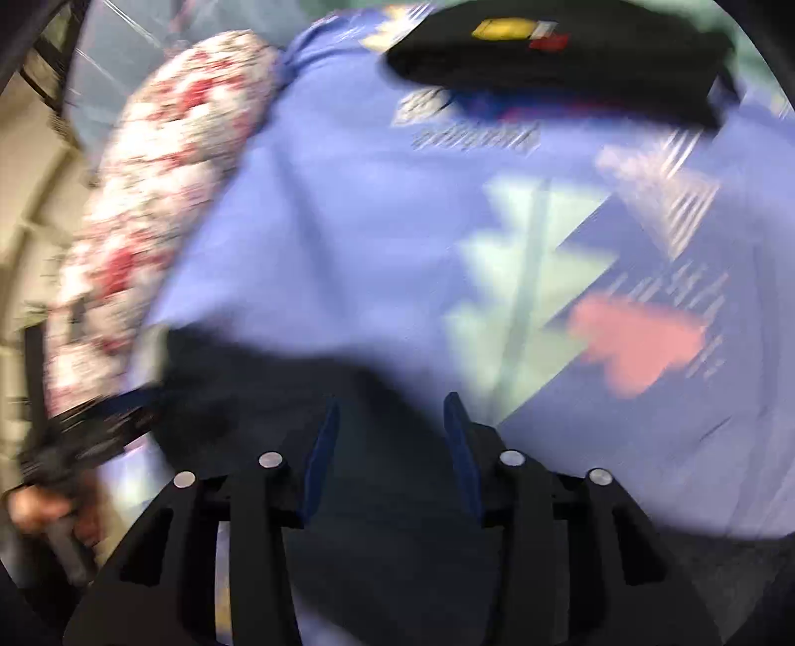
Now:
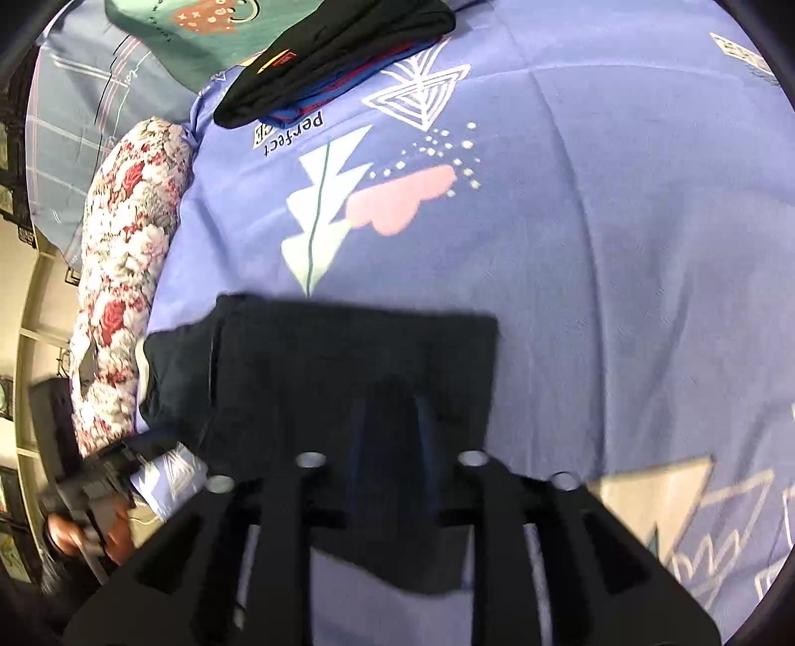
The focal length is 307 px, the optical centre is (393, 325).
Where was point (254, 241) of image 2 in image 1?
[385, 273]
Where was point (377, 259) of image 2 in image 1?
[603, 421]
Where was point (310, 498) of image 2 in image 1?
on the gripper
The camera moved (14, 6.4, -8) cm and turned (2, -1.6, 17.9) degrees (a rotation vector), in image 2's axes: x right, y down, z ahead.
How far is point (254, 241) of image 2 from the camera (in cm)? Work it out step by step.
Match in image 1: (385, 273)
Lens distortion: too large to triangulate
Depth by eye ≈ 29.9 cm
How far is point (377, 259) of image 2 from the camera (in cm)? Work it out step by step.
Match in image 1: (603, 421)
Lens distortion: too large to triangulate
Depth by eye ≈ 20.8 cm
